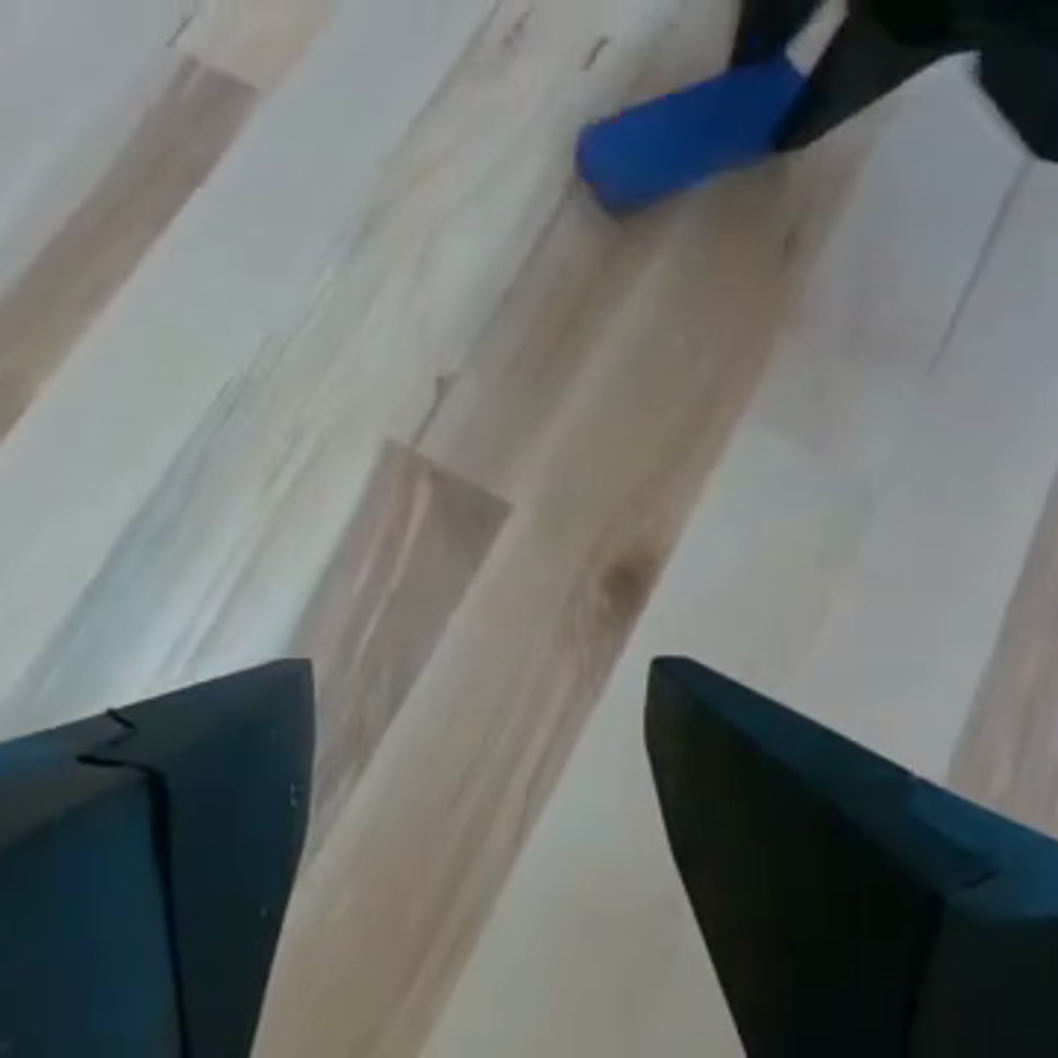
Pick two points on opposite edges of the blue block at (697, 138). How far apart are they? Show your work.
Actual size ~ 2.8 cm
Endpoints: (678, 92), (712, 174)
Size in the image = sqrt((712 - 678)**2 + (174 - 92)**2) = 89 px
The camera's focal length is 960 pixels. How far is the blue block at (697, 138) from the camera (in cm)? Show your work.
Depth = focal length * actual size / size in the image = 960 * 2.8 / 89 = 30.2 cm
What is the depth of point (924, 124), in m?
0.312
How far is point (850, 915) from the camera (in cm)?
6.7
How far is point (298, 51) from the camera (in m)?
0.309
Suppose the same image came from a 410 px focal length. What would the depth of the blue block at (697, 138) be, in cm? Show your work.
Depth = focal length * actual size / size in the image = 410 * 2.8 / 89 = 12.9 cm
